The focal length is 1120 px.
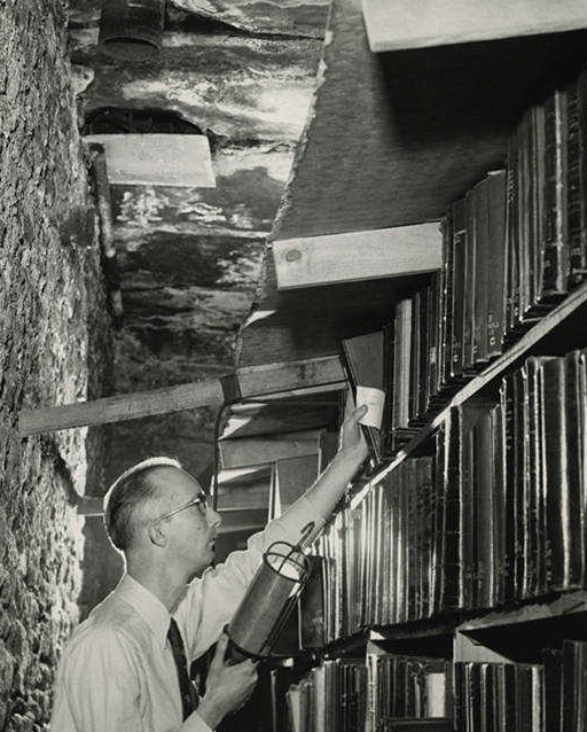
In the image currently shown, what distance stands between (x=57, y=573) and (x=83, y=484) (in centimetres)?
89

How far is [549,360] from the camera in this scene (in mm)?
1683

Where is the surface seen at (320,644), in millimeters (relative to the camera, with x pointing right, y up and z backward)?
(97, -998, -4028)

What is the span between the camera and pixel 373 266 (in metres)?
2.54

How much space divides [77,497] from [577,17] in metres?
3.74

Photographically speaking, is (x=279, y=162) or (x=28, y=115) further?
(x=279, y=162)

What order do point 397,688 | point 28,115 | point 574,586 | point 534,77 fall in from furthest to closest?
point 28,115 → point 397,688 → point 534,77 → point 574,586

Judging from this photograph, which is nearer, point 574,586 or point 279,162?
point 574,586

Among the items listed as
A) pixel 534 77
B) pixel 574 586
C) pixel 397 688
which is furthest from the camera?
pixel 397 688

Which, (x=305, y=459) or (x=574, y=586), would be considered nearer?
(x=574, y=586)

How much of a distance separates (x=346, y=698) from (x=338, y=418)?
1243 mm

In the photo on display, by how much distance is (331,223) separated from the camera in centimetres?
247

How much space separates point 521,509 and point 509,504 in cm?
7

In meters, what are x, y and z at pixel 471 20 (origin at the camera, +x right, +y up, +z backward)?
(0.25, 0.48, -1.53)

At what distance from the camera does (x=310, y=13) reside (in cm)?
397

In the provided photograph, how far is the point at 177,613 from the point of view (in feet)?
10.8

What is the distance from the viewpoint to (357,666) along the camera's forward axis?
10.5 ft

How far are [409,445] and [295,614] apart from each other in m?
2.11

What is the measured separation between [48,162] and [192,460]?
3787 millimetres

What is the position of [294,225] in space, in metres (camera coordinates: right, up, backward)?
(0.00, 0.31, -2.44)

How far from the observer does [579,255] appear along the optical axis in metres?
1.66

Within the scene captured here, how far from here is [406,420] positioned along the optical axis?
278cm

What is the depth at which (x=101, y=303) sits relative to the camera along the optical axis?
6141 mm
